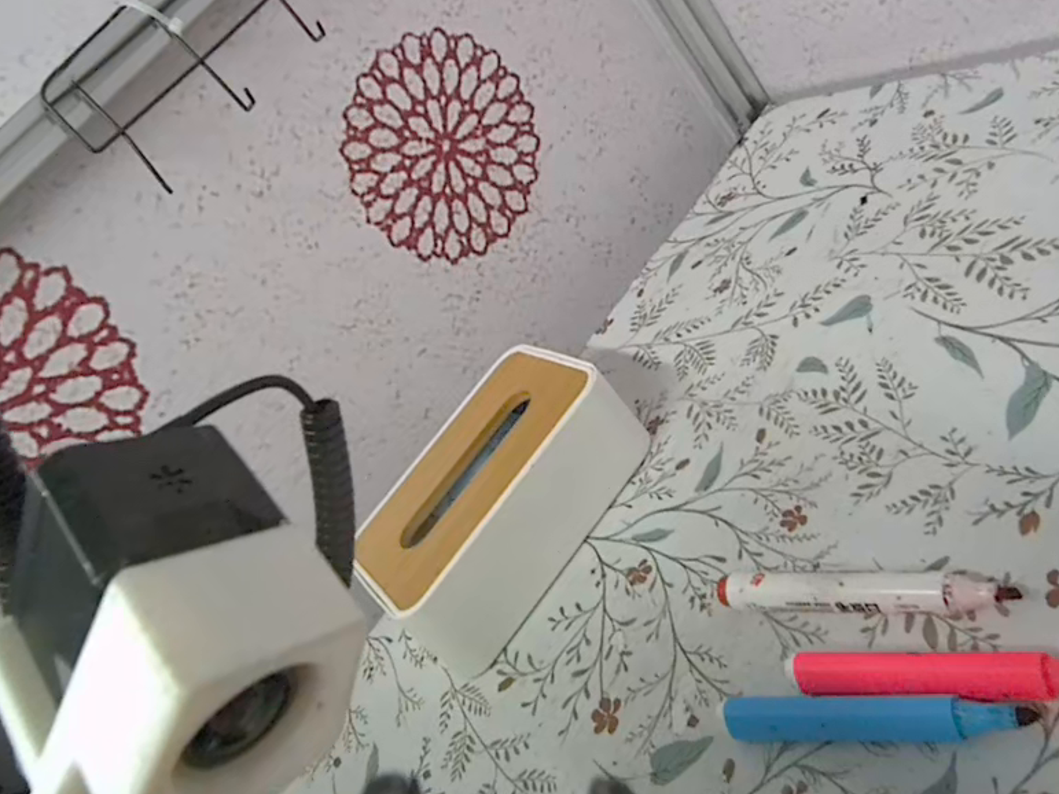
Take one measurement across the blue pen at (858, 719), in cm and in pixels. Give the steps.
Physical span ~ 11.5 cm
Edge pixels: (724, 719), (1037, 719)
Span in pixels = 1037 - 724 = 313 px
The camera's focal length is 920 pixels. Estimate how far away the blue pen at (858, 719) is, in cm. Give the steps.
Distance = focal length * physical span / span in pixels = 920 * 11.5 / 313 = 33.8 cm
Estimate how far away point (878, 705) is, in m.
0.340
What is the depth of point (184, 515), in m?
0.130
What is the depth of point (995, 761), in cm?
31.3
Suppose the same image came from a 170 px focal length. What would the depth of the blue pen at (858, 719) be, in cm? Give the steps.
Distance = focal length * physical span / span in pixels = 170 * 11.5 / 313 = 6.2 cm
